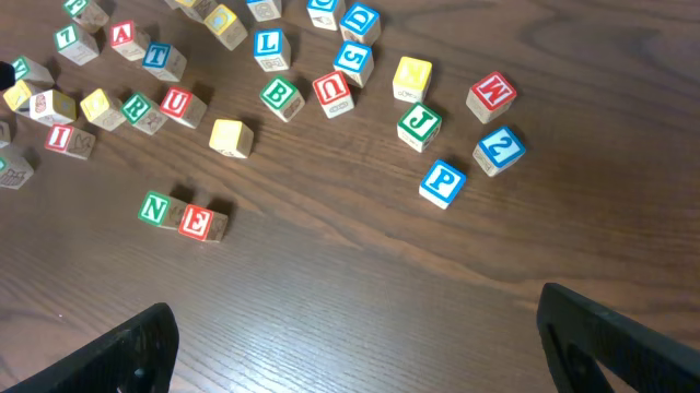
- Quick check: fingertips to the yellow-faced cube at (232, 135), along the approach axis, how far?
- 27.3 centimeters
- How close are the fingertips to the yellow block at (411, 78), distance-wise?
- 28.6 centimeters
- How far must the arm move sideways so the gripper is aligned with the yellow-faced cube at (232, 135)?
- 11.5 centimeters left
